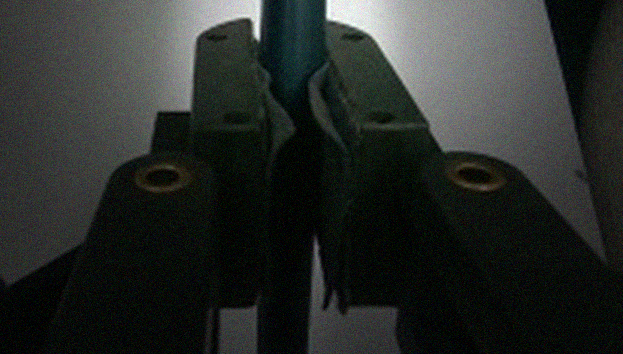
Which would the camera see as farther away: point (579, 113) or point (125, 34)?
point (579, 113)
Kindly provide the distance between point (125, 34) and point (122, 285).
about 0.140 m
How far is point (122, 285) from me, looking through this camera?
about 0.052 m
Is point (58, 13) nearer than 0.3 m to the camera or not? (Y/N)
Y
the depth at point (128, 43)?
about 0.177 m
